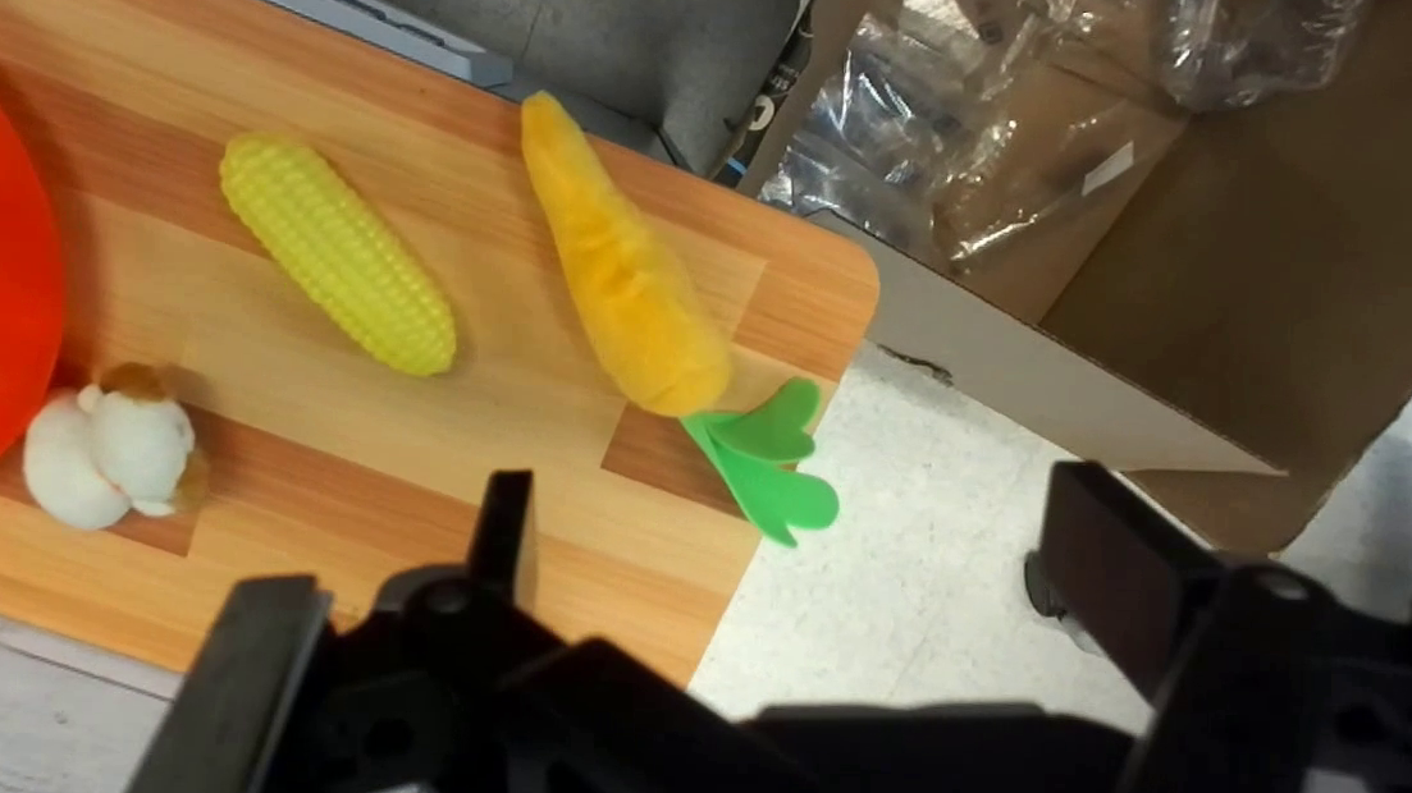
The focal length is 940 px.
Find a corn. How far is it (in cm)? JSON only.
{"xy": [302, 211], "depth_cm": 27.8}
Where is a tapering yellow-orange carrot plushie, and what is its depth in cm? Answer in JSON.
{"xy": [661, 345], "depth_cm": 28.8}
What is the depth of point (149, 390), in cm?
29.7
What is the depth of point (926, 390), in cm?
87.0
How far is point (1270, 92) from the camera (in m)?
0.75
